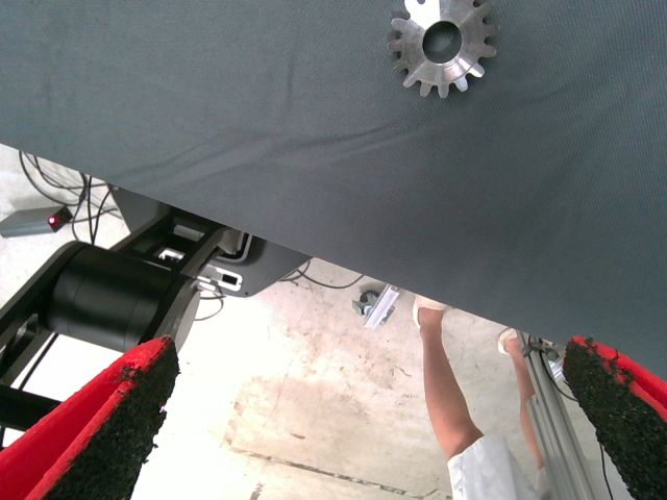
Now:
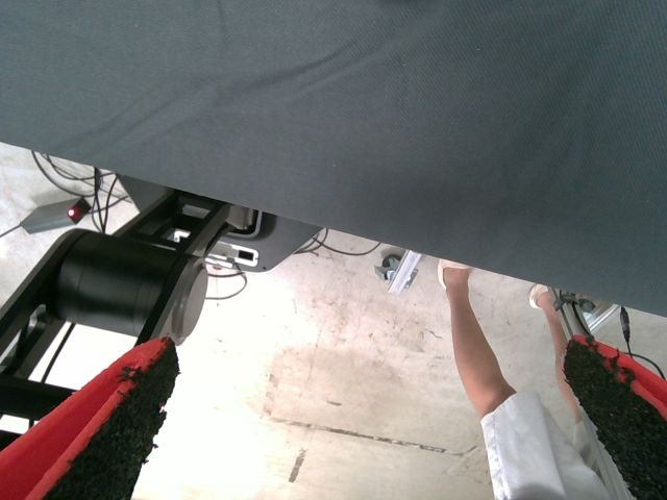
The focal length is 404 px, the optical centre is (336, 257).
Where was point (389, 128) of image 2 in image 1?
[415, 191]
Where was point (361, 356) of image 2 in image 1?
[330, 389]
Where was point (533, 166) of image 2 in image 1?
[530, 233]
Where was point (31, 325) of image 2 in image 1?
[19, 334]
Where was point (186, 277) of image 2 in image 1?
[182, 298]
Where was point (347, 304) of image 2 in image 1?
[321, 336]
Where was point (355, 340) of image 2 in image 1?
[326, 372]
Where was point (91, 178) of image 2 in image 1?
[77, 188]
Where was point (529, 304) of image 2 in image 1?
[498, 349]
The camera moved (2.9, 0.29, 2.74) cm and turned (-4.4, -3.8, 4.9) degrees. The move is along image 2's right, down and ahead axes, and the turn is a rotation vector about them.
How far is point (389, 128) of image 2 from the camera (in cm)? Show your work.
Match in image 1: (415, 191)
Lens distortion: small
Corrected for the turn = (415, 191) rotated by (4.4, 3.8, -4.9) degrees = (437, 150)
Shift in x = 437 - 389 = 48 px
Pixels from centre = 437 - 336 = 101 px
Depth = (focal length × move right - pixels from centre × move ahead) / shift = (404 × 2.9 - 101 × 2.74) / 48 = (1171.6 - 276.74) / 48 = 894.86 / 48 = 18.6 cm
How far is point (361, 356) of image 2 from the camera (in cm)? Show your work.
Match in image 1: (330, 389)
Lens distortion: small
Corrected for the turn = (330, 389) rotated by (4.4, 3.8, -4.9) degrees = (366, 355)
Shift in x = 366 - 361 = 5 px, too small to triangulate
Depth by eye ≈ 196.2 cm
